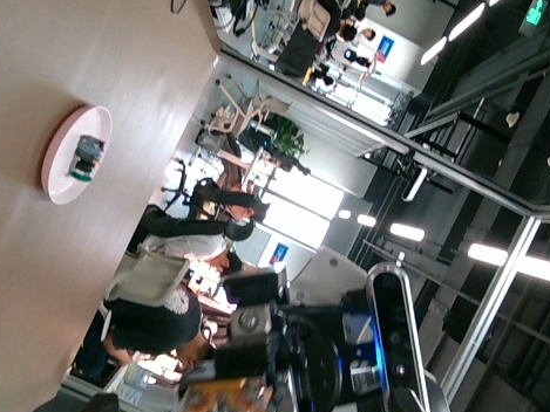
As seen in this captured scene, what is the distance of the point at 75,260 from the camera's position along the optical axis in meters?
1.025

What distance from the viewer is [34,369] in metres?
1.072

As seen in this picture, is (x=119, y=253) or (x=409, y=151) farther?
(x=409, y=151)

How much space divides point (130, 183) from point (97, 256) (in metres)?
0.209

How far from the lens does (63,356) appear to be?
1253mm

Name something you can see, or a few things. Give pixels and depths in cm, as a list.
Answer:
- switch (87,158): 79.4 cm

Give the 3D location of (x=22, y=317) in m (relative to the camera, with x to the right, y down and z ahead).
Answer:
(-0.495, 0.220, 0.889)

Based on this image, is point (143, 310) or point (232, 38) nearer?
point (232, 38)

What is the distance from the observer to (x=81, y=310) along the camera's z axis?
1.226 m

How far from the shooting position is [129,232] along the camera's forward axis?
4.416 ft

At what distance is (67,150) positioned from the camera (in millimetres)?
743

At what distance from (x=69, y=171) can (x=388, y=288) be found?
65.1cm

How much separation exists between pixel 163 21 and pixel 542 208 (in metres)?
1.265

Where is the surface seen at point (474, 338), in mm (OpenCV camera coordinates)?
(679, 453, 1502)

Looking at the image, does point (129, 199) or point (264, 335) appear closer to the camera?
point (264, 335)

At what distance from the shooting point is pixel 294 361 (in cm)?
26.9

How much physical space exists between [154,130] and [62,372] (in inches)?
29.96

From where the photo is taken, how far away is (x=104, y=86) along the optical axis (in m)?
0.795
